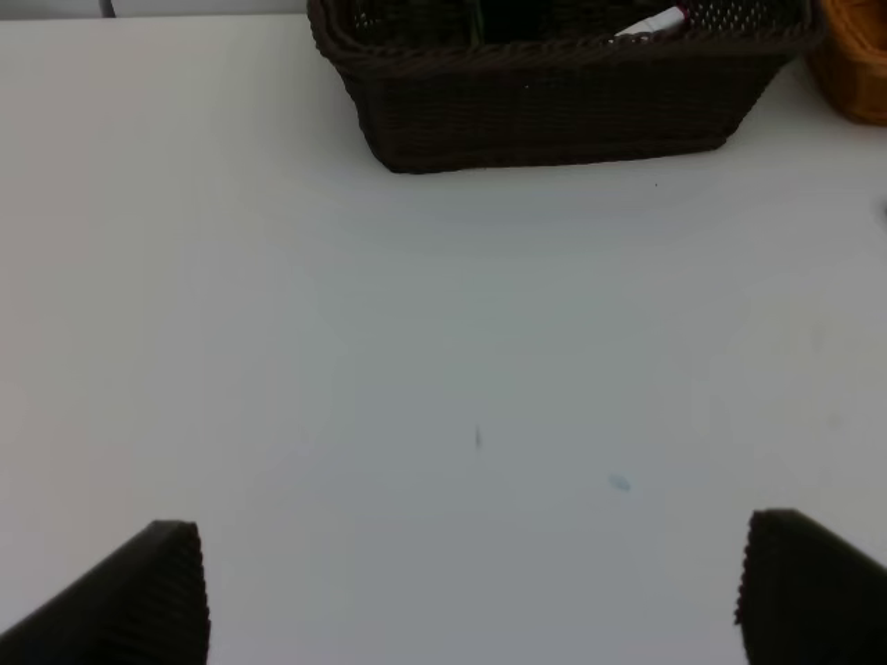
<question>What distance along the pointing axis separates the jaws from the dark basket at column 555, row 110, in cm? Round it. Just the number.</question>
<answer>41</answer>
<question>how far should the hand go to the side and up or down to be in front of the dark basket
I need it in cm. Round it. Just the number. Use signs: + is right and up.</question>
<answer>[+6, +0]</answer>
